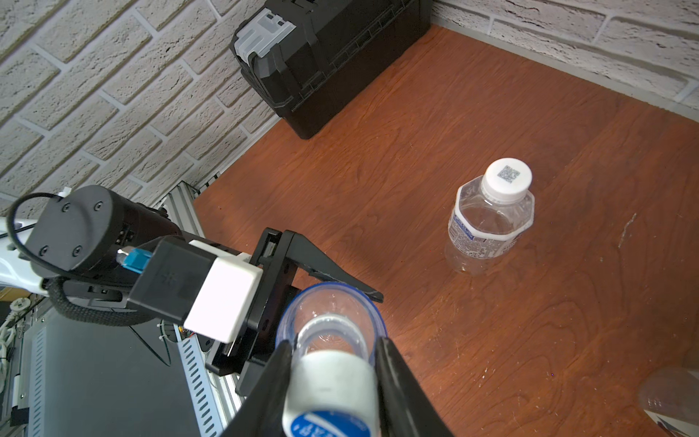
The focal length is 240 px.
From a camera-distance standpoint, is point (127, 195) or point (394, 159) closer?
point (394, 159)

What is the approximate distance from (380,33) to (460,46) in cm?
18.1

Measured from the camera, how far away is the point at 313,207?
0.489 m

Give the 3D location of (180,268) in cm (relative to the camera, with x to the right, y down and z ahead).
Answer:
(-7.3, 2.3, 11.4)

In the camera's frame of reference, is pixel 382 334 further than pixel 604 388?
No

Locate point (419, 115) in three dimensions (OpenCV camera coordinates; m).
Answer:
(0.165, -0.185, 0.491)

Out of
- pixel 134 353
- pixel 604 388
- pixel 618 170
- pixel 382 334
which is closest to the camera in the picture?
pixel 382 334

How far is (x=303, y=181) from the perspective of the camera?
0.521 m

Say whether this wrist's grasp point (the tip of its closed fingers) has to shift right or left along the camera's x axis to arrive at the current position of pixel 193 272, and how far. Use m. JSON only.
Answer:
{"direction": "left", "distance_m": 0.068}

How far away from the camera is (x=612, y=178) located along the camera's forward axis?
1.143ft

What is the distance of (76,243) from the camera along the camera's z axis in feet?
0.510

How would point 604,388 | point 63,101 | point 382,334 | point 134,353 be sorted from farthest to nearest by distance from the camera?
point 134,353, point 63,101, point 604,388, point 382,334

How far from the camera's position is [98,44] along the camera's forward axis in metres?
0.417

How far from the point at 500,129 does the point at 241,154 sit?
22.96 inches

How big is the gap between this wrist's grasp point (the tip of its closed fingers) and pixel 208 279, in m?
0.066

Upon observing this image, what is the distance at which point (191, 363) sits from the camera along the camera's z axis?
44.3cm

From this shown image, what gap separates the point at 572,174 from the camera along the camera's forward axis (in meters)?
0.366

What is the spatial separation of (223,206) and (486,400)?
56.7 centimetres

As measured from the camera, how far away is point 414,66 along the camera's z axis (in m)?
0.543

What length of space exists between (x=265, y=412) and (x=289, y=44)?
0.482 metres

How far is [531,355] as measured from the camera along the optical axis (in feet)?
0.999

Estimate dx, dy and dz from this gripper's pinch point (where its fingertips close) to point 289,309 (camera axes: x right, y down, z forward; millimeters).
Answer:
(-20, -14, 6)

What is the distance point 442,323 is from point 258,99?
0.623 m

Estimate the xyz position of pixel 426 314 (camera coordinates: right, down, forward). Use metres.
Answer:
(0.130, 0.135, 0.356)

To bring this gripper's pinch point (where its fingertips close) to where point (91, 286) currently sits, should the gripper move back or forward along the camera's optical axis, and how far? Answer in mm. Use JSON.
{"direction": "forward", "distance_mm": 78}

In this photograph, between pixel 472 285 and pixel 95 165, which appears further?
pixel 95 165

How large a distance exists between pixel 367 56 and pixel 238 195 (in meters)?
0.396
